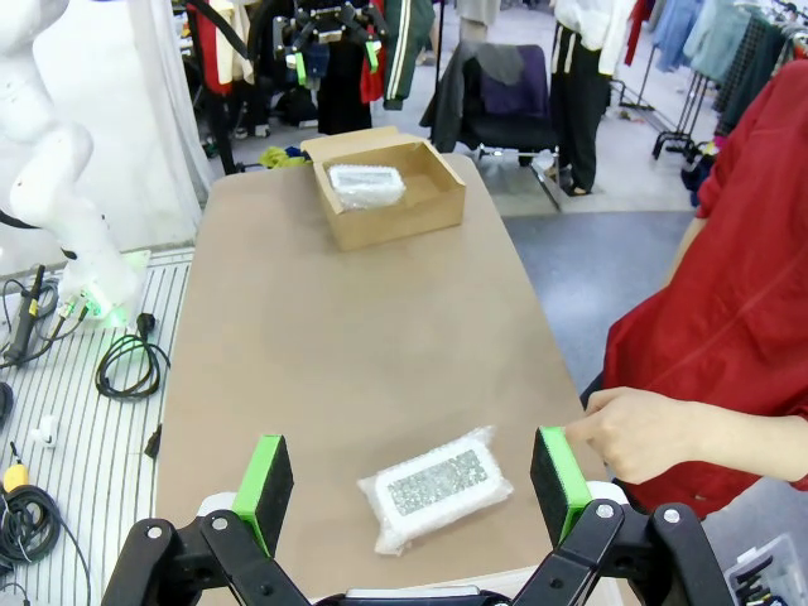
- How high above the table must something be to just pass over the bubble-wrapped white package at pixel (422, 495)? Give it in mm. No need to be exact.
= 57
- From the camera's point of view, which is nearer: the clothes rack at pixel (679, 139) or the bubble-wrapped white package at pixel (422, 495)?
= bubble-wrapped white package
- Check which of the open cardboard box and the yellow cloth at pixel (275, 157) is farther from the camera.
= yellow cloth
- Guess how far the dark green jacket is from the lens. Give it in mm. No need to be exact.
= 1487
